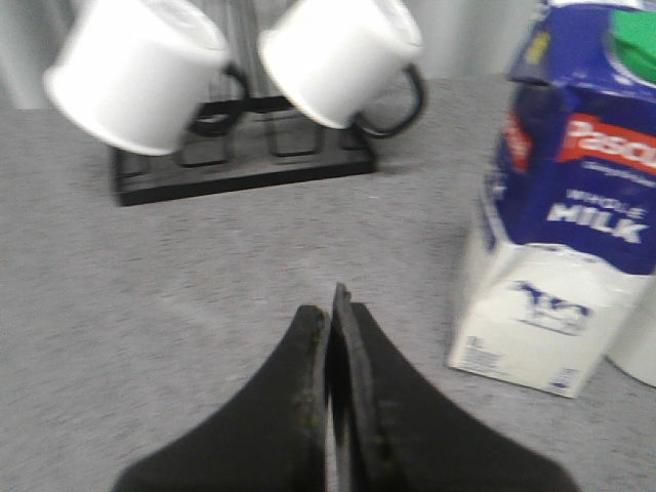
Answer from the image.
Which one's nearer, the spot at 585,361 or the spot at 168,188? Answer: the spot at 585,361
What's the camera depth reading for the spot at 424,317? Answer: 13.5 inches
the spot at 261,252 vs the spot at 84,402, which is further away Answer: the spot at 261,252
What depth would a depth sensor at the camera report for the spot at 497,350? Answer: 11.1 inches
How much distance separates the camera from the spot at 286,139? Answer: 19.3 inches
